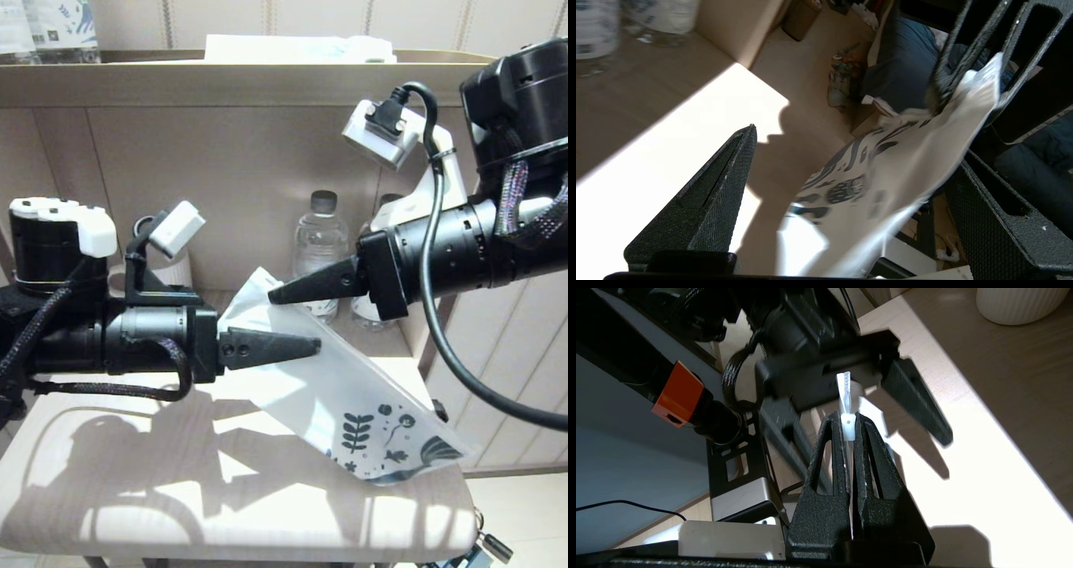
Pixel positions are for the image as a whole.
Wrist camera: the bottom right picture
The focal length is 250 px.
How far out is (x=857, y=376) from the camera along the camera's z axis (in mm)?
196

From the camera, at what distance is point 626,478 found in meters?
1.107

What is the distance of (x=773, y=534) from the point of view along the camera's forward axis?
46.8 cm

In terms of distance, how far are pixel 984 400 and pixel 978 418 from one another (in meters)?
0.023

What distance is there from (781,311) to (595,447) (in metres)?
1.093

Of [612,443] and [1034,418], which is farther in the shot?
[612,443]

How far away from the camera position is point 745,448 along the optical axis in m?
0.606

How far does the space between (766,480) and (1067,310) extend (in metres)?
0.542

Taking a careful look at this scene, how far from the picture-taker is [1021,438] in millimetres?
253

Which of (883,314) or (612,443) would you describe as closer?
(883,314)

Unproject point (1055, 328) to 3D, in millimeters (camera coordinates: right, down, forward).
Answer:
(266, -115, 282)

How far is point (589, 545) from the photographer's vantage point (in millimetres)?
1553

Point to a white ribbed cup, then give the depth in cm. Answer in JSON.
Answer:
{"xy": [1014, 303], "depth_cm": 27.7}

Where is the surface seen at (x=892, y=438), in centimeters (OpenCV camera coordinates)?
(8.4, 1.2, 31.0)

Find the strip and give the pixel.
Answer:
(844, 389)

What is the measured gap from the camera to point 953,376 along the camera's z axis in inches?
12.21

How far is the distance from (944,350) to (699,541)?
393 mm

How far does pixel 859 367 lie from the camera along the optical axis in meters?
0.187

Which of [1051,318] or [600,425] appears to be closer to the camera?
[1051,318]
